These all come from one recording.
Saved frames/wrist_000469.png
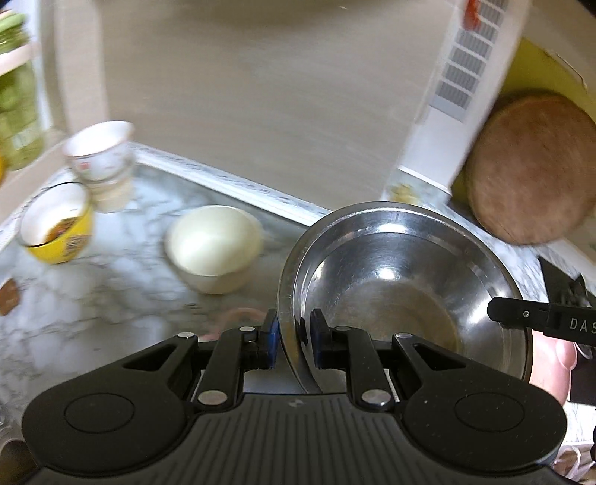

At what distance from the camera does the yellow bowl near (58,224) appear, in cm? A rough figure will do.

The camera is 33 cm from the yellow bowl near (58,224).

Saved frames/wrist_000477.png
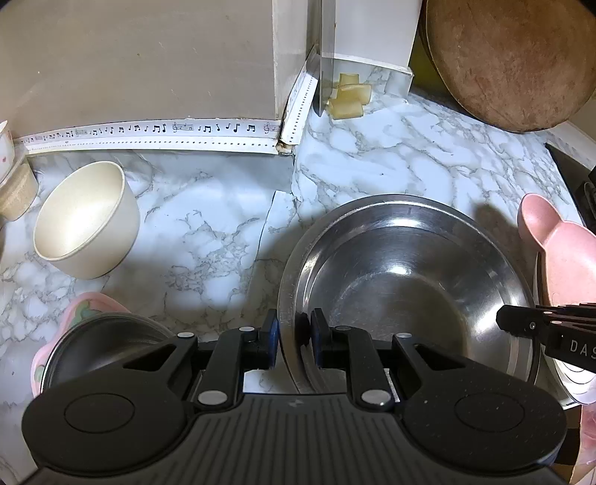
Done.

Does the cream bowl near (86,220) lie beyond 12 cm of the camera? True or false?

true

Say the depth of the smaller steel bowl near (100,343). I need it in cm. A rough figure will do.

It's roughly 14 cm from the lens.

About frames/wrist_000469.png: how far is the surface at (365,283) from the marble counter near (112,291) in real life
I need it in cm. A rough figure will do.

31 cm

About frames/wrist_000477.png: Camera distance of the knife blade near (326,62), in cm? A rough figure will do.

Close to 30 cm.

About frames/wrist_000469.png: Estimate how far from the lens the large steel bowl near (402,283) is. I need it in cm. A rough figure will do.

Approximately 20 cm.

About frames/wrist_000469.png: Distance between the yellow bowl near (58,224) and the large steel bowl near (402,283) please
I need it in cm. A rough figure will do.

Roughly 48 cm in a straight line.

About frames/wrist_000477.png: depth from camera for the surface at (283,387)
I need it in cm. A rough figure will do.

The camera is 18 cm from the surface at (283,387).

